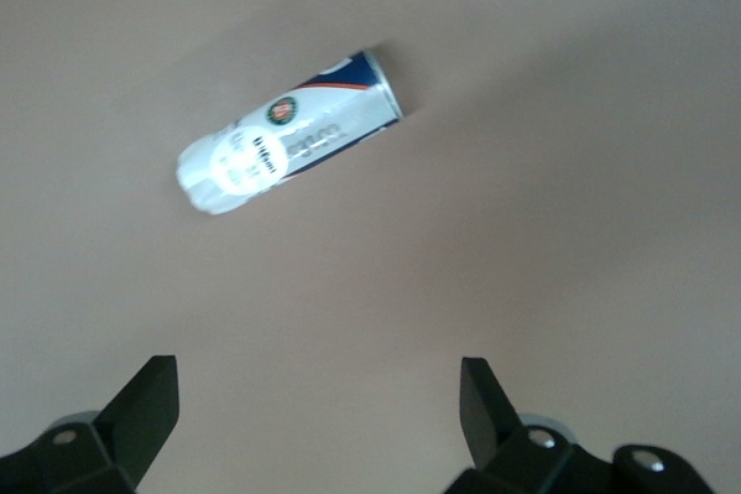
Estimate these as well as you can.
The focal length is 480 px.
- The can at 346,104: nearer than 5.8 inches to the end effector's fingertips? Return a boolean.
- false
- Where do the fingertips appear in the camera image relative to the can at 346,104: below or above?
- below
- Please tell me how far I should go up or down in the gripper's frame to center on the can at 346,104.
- 4.9 inches up
